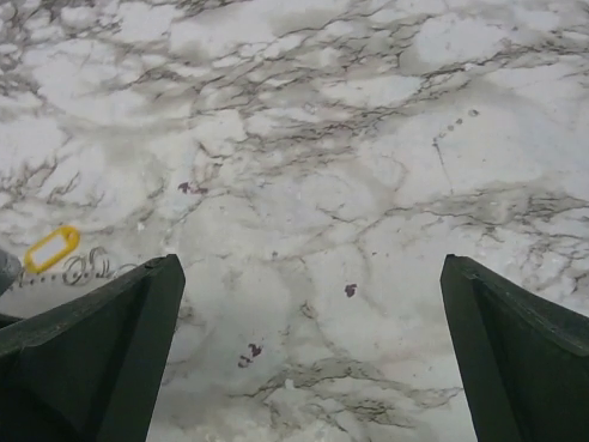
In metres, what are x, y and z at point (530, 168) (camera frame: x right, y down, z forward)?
(0.163, -0.036, 0.312)

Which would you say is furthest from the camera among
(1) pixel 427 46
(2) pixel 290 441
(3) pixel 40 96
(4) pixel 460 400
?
(3) pixel 40 96

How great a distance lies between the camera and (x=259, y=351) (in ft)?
1.09

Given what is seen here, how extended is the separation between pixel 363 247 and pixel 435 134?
0.318 ft

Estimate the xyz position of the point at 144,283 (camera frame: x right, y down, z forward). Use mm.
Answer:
(-39, 16, 125)

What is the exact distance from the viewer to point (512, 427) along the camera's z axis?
0.09 meters

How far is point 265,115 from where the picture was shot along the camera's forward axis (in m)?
0.37

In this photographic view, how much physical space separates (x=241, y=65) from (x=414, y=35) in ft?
0.46

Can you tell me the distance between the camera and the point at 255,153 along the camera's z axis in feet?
1.19

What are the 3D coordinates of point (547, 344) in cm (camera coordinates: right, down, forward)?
(4.3, 2.1, 7.7)

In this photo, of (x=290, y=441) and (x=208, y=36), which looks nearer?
(x=290, y=441)

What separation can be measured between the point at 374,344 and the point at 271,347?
7.2 centimetres

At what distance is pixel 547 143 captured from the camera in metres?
0.31

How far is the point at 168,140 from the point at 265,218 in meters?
0.11

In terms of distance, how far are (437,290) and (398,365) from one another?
0.06 meters

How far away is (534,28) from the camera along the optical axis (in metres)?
0.33

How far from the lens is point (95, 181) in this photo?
39.3cm

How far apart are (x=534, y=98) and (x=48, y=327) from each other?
33.3cm

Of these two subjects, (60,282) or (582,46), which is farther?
(60,282)

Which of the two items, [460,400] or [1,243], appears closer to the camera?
[460,400]

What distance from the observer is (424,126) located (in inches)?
13.22

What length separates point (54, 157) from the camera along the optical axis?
40.7 centimetres

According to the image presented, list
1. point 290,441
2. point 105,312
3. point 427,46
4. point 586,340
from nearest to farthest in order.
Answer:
1. point 586,340
2. point 105,312
3. point 290,441
4. point 427,46
